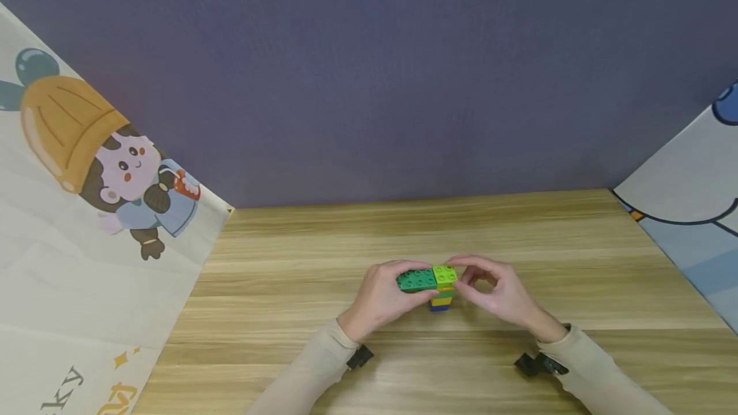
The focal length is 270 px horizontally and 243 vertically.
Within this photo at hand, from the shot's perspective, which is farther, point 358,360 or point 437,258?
point 437,258

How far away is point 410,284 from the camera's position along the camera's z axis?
0.411m

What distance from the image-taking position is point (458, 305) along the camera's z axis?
516mm

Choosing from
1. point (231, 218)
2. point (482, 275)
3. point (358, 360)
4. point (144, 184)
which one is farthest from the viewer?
point (231, 218)

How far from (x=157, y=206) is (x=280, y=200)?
279 millimetres

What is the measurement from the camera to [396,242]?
24.91 inches

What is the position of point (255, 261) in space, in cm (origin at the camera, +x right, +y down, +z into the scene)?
(-26.2, 14.3, 63.9)

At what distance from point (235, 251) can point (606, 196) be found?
0.919 m

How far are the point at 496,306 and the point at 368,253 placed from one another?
30.9 centimetres

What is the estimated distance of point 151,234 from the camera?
1.686 ft

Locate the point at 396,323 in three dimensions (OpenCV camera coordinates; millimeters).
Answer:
(58, 246, 513)

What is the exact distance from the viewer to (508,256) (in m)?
0.570

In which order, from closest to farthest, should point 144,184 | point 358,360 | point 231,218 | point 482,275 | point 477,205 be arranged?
point 358,360
point 482,275
point 144,184
point 477,205
point 231,218

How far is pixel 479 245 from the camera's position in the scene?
1.970 feet

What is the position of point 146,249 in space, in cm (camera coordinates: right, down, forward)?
(-40.7, 8.7, 49.9)

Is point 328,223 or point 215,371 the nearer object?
point 215,371

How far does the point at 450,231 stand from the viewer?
0.631 m

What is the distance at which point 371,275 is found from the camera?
39.9 cm

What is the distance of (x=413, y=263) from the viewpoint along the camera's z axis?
418 mm

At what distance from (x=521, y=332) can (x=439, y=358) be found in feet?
0.520

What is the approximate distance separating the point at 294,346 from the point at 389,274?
0.270 metres

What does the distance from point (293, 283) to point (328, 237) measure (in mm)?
142

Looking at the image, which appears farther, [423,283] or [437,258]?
[437,258]
